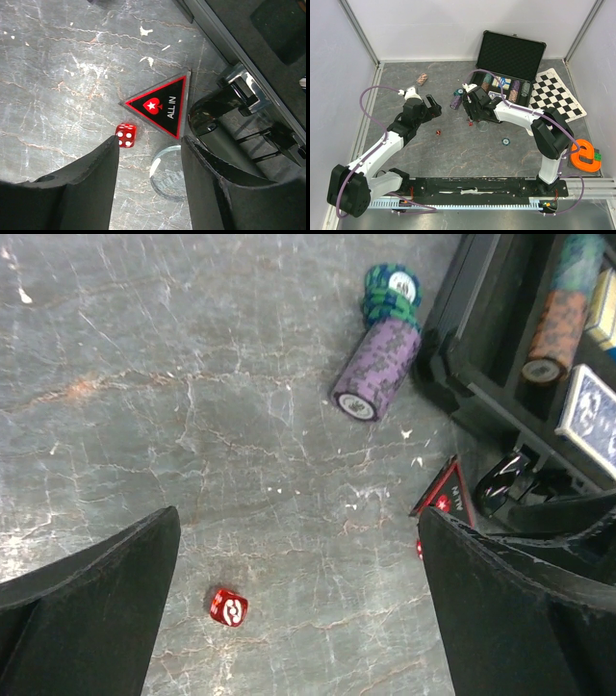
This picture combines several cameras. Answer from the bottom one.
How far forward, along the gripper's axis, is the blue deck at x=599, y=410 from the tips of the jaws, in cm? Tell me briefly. Around 17.5 centimetres forward.
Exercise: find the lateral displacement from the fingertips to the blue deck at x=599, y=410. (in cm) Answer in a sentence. I'd say 25.2 centimetres right.
